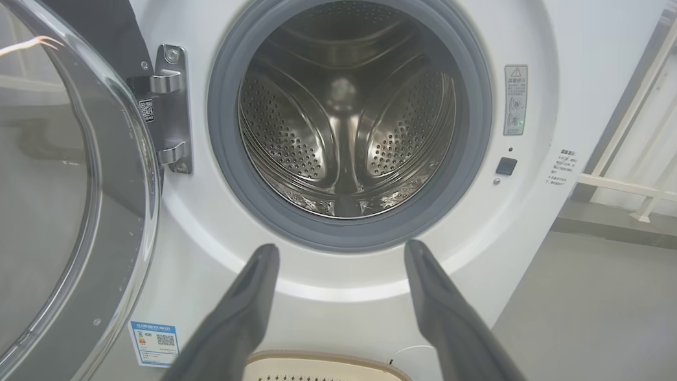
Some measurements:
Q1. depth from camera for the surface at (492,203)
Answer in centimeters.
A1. The camera is 41.5 centimeters from the surface at (492,203).

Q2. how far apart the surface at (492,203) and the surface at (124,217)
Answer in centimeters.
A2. That's roughly 40.3 centimeters.

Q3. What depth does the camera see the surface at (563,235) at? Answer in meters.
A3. I'd say 1.189 meters.

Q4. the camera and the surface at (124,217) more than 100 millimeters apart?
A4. yes

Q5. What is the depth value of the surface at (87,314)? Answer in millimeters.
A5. It's 245 millimeters away.

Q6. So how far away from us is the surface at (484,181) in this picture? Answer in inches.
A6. Maybe 15.8 inches.

